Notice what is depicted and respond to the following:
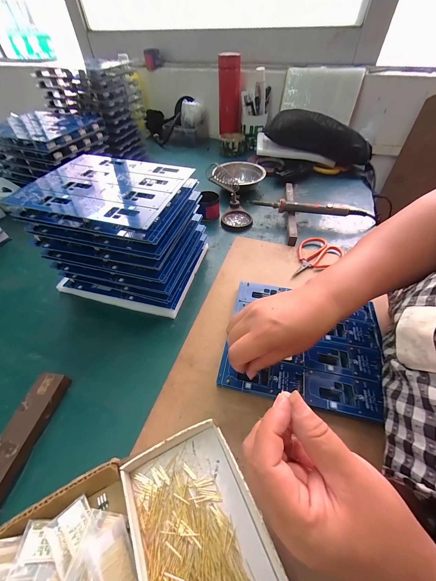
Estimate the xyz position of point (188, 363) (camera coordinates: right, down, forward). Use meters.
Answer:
(-0.038, 0.093, 0.295)

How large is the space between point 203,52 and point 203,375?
889 mm

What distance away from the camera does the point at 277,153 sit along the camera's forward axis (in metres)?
0.619

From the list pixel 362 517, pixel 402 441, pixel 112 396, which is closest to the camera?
pixel 362 517

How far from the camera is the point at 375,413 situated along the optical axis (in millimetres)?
239

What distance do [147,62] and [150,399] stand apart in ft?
3.236

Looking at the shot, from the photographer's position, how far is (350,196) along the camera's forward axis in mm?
558

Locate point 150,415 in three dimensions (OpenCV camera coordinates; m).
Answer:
(-0.075, 0.139, 0.257)

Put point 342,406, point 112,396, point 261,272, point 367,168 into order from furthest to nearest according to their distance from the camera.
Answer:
1. point 367,168
2. point 261,272
3. point 112,396
4. point 342,406

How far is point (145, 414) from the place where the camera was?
258 millimetres

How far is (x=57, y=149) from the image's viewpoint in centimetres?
45.1

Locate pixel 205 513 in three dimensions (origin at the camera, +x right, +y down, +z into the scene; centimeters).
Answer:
(-1.1, 19.2, 20.0)

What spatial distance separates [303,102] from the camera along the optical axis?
0.633m

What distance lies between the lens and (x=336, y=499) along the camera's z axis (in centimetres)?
12.8

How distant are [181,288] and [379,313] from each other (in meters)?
0.296

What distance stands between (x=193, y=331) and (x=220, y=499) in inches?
7.04

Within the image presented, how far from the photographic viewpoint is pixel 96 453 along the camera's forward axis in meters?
0.230

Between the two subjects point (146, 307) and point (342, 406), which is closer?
point (342, 406)

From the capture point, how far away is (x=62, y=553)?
177 millimetres

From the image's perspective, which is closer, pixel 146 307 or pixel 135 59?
pixel 146 307

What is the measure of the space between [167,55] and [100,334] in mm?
881

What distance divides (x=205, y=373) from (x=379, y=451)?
0.193 meters

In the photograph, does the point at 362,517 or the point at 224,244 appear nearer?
the point at 362,517
